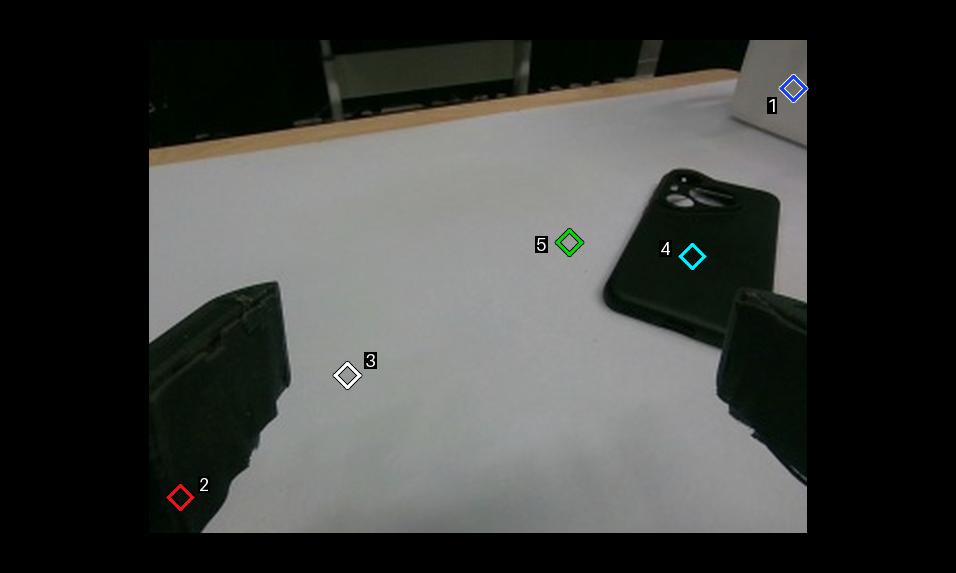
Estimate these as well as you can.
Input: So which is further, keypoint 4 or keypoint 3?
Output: keypoint 4
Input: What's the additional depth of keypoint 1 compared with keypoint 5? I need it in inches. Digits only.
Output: 4.2
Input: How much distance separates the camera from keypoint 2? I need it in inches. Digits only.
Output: 2.3
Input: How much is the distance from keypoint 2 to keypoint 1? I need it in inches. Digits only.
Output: 19.3
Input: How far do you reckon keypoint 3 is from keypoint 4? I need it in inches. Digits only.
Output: 7.7
